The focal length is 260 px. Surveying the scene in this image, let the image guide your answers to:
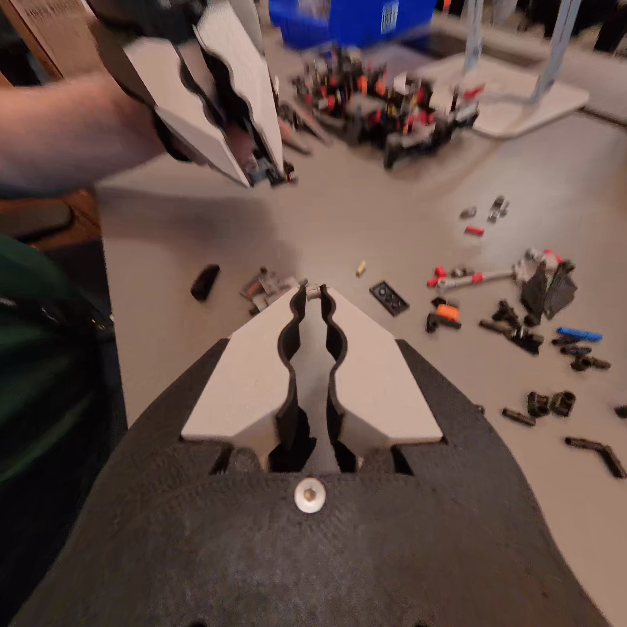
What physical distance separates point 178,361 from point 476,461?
0.667 ft

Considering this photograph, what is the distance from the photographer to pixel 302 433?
170 mm

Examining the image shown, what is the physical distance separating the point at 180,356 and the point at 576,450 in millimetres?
266

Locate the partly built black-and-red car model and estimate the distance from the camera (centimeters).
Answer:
(383, 105), 29.1 centimeters

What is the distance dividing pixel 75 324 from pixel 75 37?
631 mm

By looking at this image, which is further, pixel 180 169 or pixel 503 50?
pixel 503 50

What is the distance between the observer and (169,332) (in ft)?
0.72

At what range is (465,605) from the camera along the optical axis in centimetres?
3.8

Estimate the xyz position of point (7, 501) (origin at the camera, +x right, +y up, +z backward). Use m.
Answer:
(-0.197, -0.121, -0.169)

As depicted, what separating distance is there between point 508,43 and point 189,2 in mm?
606

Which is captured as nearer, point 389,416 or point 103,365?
point 389,416

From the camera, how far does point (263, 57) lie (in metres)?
0.15

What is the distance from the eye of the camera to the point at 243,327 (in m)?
0.10

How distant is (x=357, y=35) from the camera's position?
493mm

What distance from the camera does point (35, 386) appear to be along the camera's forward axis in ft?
0.63

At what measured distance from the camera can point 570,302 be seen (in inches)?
7.85

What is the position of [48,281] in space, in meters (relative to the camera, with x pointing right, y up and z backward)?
(-0.236, 0.029, -0.234)

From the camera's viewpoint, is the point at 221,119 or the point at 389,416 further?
the point at 221,119
